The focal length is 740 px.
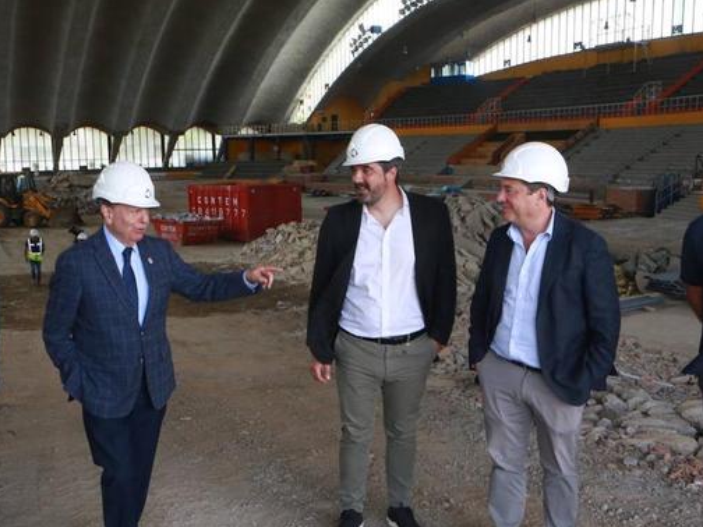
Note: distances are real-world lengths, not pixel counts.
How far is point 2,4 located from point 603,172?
33574 mm

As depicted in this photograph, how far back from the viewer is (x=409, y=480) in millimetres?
3961

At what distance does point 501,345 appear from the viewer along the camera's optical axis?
3554mm

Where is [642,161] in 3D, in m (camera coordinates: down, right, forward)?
(-4.22, 11.99, 31.37)

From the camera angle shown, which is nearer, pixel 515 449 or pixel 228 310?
pixel 515 449

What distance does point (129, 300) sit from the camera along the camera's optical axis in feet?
10.9

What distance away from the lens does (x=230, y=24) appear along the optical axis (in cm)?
4856

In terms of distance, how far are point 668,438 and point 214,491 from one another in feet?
10.6

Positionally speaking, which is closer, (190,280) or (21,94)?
(190,280)

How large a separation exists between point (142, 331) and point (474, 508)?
2.27 metres

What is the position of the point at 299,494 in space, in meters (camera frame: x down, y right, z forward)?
(1.44, -0.33, 4.61)

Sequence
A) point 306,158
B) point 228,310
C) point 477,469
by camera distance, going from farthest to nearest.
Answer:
point 306,158
point 228,310
point 477,469

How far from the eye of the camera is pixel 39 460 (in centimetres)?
522

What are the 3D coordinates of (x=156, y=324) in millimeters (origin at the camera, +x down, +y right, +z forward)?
(284, -911, 3442)

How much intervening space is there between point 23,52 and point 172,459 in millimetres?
48148

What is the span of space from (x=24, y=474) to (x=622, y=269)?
10.8 meters

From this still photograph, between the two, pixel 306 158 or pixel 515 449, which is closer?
pixel 515 449

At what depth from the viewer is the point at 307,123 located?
59583 mm

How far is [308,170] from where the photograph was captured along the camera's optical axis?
48.8 m

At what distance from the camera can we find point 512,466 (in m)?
3.59

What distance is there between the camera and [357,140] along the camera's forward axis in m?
3.65

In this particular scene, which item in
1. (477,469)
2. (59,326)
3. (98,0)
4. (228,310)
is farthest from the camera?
(98,0)

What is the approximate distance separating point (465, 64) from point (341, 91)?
10030 mm
